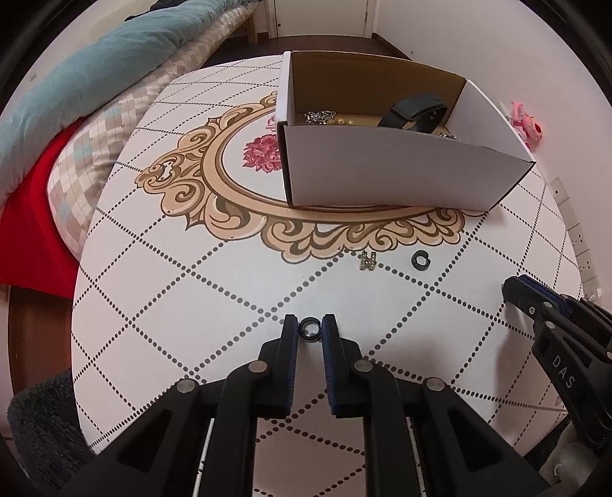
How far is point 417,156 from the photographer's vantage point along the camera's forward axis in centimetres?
11.1

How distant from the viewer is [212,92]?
0.750 ft

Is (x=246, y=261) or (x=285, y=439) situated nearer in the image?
(x=285, y=439)

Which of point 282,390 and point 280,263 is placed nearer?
point 282,390

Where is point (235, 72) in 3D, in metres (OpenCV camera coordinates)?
(-0.107, -0.277, 0.252)

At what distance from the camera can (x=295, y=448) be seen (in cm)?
10.4

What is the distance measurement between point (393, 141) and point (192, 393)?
0.14 m

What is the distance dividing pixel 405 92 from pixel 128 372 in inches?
13.00

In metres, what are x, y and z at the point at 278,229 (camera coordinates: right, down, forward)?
(-0.019, -0.020, 0.154)

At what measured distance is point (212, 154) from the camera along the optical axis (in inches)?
7.19

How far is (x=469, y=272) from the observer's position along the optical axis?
142 millimetres

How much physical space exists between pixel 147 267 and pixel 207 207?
0.07m

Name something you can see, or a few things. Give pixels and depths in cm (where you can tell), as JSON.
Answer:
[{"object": "bench", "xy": [161, 291], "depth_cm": 13.8}, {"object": "open white box", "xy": [383, 168], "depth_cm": 12.3}, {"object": "small dark ring", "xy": [309, 329]}, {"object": "black watch band", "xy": [417, 109]}, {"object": "silver chain", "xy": [319, 116]}, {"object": "sparkly H-shaped charm", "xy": [368, 261], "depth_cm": 14.5}]

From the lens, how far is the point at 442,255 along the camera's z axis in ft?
0.48

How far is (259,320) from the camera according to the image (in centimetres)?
13.3

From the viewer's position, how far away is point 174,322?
0.13 metres

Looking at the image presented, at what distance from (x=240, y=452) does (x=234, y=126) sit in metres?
0.24

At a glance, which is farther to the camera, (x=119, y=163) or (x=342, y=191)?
(x=119, y=163)
